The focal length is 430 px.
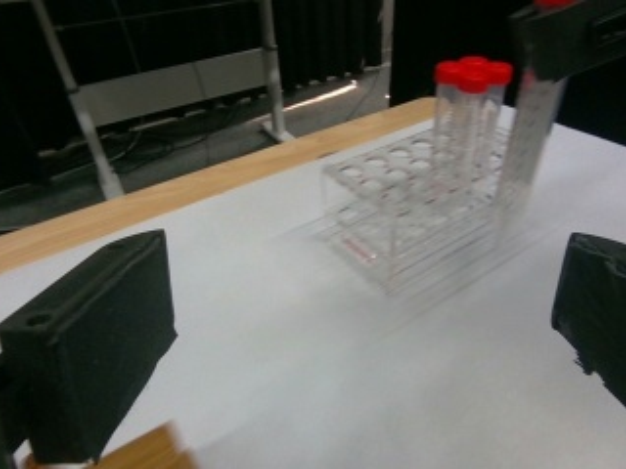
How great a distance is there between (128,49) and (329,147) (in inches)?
62.22

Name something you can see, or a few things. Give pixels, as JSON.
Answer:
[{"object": "rack", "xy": [417, 217]}]

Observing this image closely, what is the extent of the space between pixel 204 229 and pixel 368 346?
19.0 centimetres

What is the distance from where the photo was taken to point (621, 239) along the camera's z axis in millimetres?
342

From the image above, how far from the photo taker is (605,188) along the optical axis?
402 millimetres

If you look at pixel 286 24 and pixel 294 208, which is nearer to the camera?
pixel 294 208

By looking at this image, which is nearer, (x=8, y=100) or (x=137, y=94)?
(x=8, y=100)

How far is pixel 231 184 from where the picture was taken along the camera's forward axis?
484 mm

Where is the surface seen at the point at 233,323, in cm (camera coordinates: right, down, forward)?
(-5.5, 6.2, 29.6)

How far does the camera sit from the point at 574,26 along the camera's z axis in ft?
0.473

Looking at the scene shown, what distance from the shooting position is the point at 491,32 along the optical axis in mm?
1177

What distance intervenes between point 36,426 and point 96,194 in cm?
179.6

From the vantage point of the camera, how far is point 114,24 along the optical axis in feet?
5.508

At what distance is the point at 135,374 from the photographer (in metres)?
0.079

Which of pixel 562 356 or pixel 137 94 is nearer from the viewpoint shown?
pixel 562 356

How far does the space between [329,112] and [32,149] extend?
130.1cm

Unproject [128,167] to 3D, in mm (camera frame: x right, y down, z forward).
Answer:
(-778, -284, 1805)

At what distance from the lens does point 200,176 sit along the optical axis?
502mm
